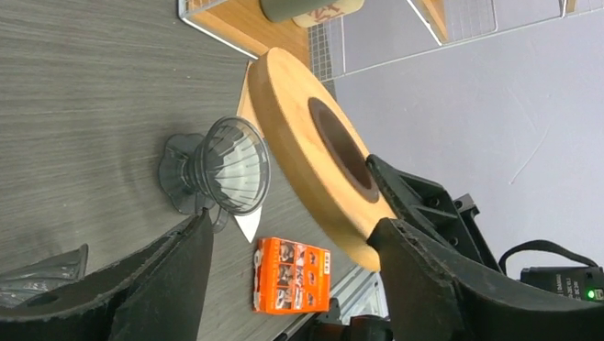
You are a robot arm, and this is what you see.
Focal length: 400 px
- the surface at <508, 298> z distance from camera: 6.6 cm
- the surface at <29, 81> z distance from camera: 32.6 cm
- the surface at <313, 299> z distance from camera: 62.2 cm
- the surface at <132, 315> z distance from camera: 7.6 cm
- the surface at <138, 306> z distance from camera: 7.8 cm
